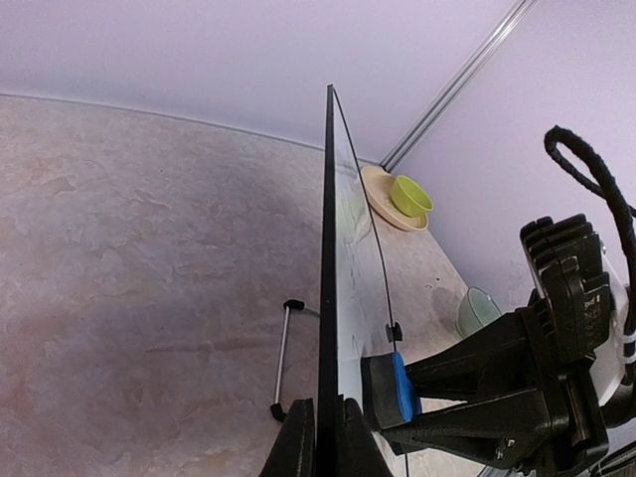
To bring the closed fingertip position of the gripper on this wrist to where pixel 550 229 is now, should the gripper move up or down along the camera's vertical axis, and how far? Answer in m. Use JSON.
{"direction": "up", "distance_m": 0.054}

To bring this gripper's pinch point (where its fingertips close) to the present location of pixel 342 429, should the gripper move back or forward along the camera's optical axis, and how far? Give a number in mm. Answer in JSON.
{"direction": "back", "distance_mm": 19}

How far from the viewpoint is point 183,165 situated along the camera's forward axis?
19.11 inches

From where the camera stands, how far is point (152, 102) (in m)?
0.543

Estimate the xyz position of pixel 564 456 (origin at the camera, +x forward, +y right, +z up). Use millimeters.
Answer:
(108, 110, -97)

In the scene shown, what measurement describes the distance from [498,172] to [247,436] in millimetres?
795

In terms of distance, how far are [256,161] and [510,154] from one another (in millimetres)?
603

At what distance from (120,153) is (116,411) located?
1.119ft

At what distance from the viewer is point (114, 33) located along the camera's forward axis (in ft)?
1.342

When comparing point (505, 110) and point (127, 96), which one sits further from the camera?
point (505, 110)

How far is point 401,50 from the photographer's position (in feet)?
2.271

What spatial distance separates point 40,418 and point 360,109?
0.819 m

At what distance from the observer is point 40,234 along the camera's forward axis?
28.2 cm

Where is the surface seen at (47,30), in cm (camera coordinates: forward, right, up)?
(34.0, -40.0, 30.7)

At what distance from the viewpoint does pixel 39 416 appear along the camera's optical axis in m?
0.186

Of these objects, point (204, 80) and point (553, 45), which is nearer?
point (204, 80)

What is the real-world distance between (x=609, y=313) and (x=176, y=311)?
1.137ft

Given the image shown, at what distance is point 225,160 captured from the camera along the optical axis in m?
0.552

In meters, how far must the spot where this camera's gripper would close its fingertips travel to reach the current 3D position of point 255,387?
0.258

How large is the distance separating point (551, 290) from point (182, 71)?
61.1 cm

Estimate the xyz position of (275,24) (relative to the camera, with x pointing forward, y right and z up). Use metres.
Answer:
(0.531, -0.075, 0.375)

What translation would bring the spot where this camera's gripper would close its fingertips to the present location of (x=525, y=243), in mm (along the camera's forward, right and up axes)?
(6, 66, 49)

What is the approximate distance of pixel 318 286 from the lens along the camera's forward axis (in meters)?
0.481

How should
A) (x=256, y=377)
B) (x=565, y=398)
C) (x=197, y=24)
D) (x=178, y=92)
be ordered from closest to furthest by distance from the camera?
(x=565, y=398)
(x=256, y=377)
(x=197, y=24)
(x=178, y=92)

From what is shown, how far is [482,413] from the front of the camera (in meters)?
0.132

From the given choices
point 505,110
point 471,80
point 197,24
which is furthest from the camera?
point 471,80
